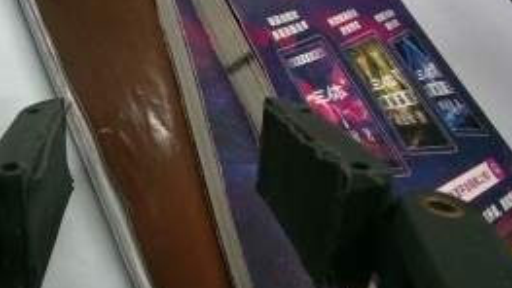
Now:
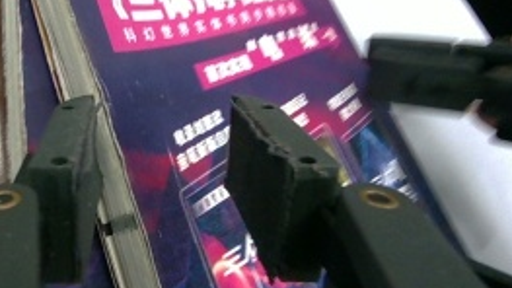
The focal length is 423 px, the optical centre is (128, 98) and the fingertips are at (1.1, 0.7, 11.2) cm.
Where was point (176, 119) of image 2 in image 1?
[267, 10]
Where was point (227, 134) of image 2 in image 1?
[303, 26]
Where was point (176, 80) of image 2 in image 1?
out of view
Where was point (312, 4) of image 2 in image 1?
out of view
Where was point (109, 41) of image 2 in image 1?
out of view
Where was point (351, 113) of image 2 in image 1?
[393, 27]
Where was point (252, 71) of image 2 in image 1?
out of view
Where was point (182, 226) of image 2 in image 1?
[281, 69]
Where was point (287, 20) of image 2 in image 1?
out of view
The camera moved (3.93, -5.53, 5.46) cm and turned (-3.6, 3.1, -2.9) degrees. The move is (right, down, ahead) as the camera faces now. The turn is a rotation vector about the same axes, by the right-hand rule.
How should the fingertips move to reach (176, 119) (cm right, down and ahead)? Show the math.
In image 1: (267, 10)
Lens distortion: small
Corrected for the turn = (267, 10) rotated by (3.6, -3.1, 2.9) degrees = (249, -10)
Parallax in y = -10 - 119 = -129 px
Pixels from centre = -10 - 98 = -108 px
Depth = (focal length · move down - pixels from centre · move ahead) / parallax = (423 · (-5.53) - (-108) · 5.46) / (-129) = (-2339.19 - (-589.68)) / (-129) = -1749.51 / (-129) = 13.6 cm
Right of the camera = (x - centre x) · depth / focal length = (176 - 128) · 13.6 / 423 = 1.5 cm
Down from the camera = (y - centre y) · depth / focal length = (119 - 98) · 13.6 / 423 = 0.7 cm
From the fingertips = (right, down, depth) - fingertips = (1.5, 0.7, 13.6) - (1.1, 0.7, 11.2) = (0.4, 0.0, 2.4) cm
Between the fingers? no
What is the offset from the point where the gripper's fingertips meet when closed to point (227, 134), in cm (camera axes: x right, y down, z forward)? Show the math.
In image 1: (303, 26)
Lens distortion: small
Corrected for the turn = (303, 26) rotated by (3.6, -3.1, 2.9) degrees = (283, 8)
Parallax in y = 8 - 134 = -126 px
Pixels from centre = 8 - 98 = -90 px
Depth = (focal length · move down - pixels from centre · move ahead) / parallax = (423 · (-5.53) - (-90) · 5.46) / (-126) = (-2339.19 - (-491.4)) / (-126) = -1847.79 / (-126) = 14.7 cm
Right of the camera = (x - centre x) · depth / focal length = (227 - 128) · 14.7 / 423 = 3.4 cm
Down from the camera = (y - centre y) · depth / focal length = (134 - 98) · 14.7 / 423 = 1.3 cm
From the fingertips = (right, down, depth) - fingertips = (3.4, 1.3, 14.7) - (1.1, 0.7, 11.2) = (2.3, 0.6, 3.5) cm
Between the fingers? no
